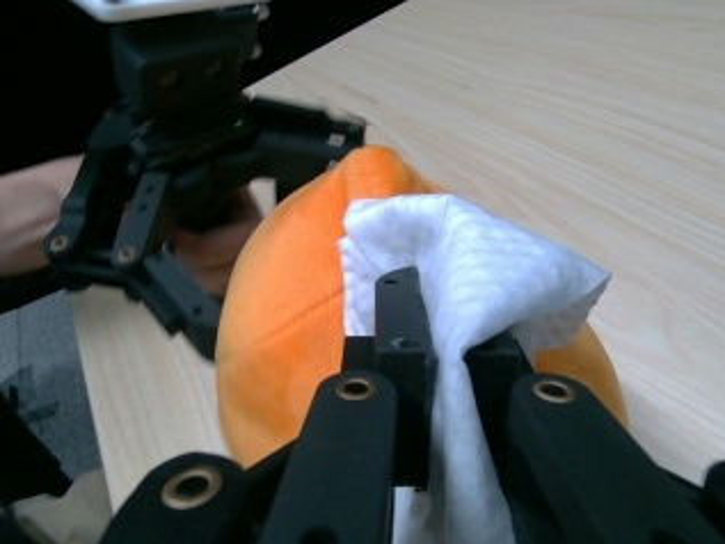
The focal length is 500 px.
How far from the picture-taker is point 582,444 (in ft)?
0.184

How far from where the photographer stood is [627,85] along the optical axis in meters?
0.340

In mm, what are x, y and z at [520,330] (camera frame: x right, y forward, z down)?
(28, 87, 10)

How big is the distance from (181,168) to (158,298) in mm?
65

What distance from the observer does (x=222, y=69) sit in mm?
207

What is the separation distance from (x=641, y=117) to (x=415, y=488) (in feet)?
1.045

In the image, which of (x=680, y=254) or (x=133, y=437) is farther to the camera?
(x=133, y=437)

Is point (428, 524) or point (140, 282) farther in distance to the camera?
point (140, 282)

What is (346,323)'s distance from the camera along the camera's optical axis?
4.33 inches

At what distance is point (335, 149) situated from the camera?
0.716ft

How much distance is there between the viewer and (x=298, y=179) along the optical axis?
0.713 ft

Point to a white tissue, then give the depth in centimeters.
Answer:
[486, 282], 8.4 centimeters

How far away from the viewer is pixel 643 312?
219mm

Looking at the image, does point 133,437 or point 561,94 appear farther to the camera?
point 561,94

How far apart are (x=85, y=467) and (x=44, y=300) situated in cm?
74.8

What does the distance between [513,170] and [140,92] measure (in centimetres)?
21.8

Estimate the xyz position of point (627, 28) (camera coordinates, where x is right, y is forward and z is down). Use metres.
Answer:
(0.214, 0.393, -0.196)

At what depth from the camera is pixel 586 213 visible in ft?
0.885
